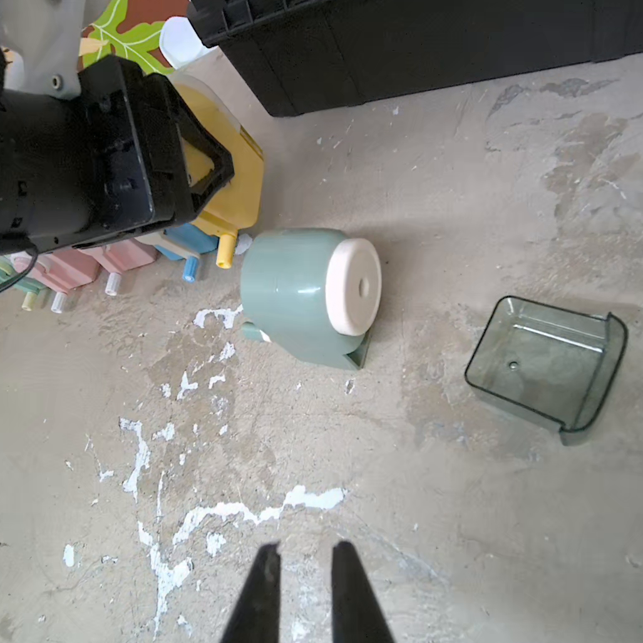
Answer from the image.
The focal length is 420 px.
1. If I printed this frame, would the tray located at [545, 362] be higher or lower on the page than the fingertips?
Higher.
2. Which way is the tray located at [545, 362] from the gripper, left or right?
Right.
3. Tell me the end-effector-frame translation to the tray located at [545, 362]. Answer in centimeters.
12.8 centimeters right; 2.8 centimeters down; 12.9 centimeters forward.
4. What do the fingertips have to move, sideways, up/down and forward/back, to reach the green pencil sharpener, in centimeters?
0.1 centimeters left; 0.3 centimeters up; 13.8 centimeters forward.
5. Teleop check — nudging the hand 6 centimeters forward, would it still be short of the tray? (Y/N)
Y.
